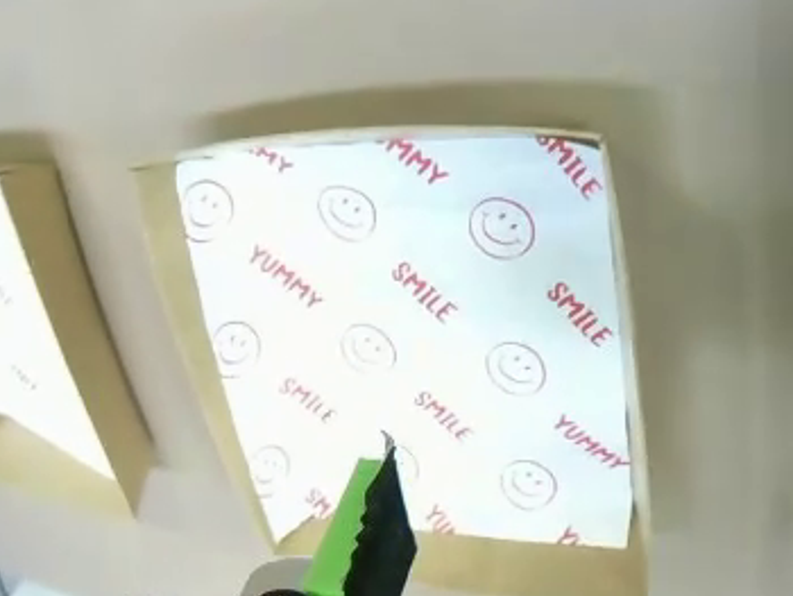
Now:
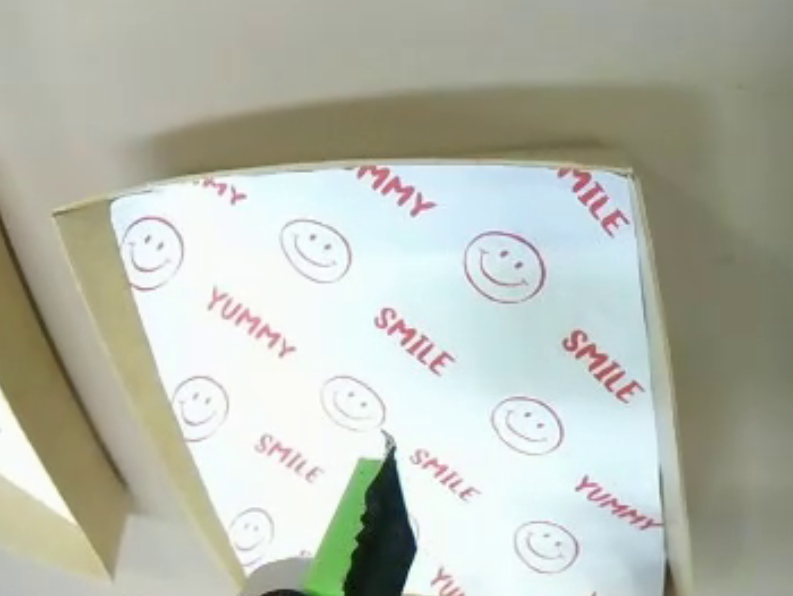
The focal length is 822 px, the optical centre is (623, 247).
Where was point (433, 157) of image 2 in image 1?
[443, 127]
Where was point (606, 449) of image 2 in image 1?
[581, 390]
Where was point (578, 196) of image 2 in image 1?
[563, 167]
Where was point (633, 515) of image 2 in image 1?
[603, 453]
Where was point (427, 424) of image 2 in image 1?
[431, 367]
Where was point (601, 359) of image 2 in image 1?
[578, 307]
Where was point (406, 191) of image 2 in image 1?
[425, 162]
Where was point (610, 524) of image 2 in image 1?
[584, 462]
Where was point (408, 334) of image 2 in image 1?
[420, 285]
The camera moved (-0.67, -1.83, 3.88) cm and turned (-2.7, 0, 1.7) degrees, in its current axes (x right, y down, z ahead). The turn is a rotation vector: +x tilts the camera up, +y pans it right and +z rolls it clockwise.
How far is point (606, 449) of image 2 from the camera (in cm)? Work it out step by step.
In image 1: (581, 390)
Lens distortion: small
Corrected for the turn = (581, 390) rotated by (2.7, 0, -1.7) degrees = (585, 352)
Parallax in y = 352 − 449 = -97 px
Pixels from centre = 352 − 247 = 105 px
Depth = (focal length × move down − pixels from centre × move ahead) / parallax = (822 × (-1.83) − 105 × 3.88) / (-97) = (-1504.26 − 407.4) / (-97) = -1911.66 / (-97) = 19.7 cm
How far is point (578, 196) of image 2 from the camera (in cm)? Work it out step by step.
In image 1: (563, 167)
Lens distortion: small
Corrected for the turn = (563, 167) rotated by (2.7, 0, -1.7) degrees = (560, 130)
Parallax in y = 130 − 196 = -66 px
Pixels from centre = 130 − 247 = -117 px
Depth = (focal length × move down − pixels from centre × move ahead) / parallax = (822 × (-1.83) − (-117) × 3.88) / (-66) = (-1504.26 − (-453.96)) / (-66) = -1050.3 / (-66) = 15.9 cm
